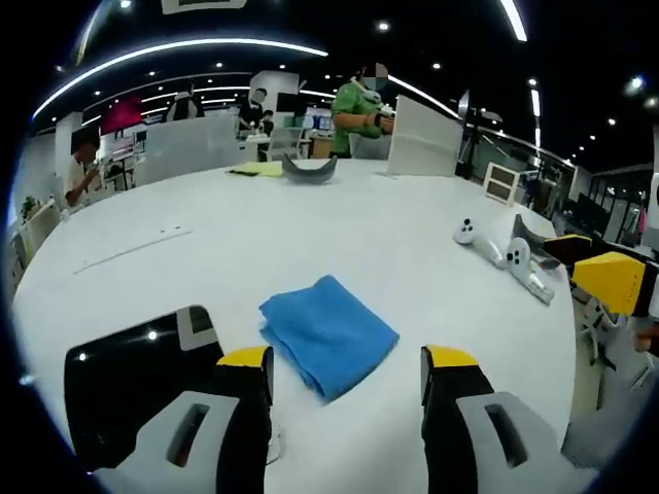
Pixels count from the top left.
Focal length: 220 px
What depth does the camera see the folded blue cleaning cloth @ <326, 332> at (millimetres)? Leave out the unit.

174

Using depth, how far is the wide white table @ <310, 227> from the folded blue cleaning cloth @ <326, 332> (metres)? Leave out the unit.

0.224

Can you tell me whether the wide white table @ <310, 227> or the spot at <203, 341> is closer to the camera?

spot at <203, 341>

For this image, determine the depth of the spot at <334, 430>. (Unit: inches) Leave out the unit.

4.4

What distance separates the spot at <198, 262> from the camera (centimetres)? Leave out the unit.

24.8

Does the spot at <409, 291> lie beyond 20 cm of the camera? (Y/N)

Y

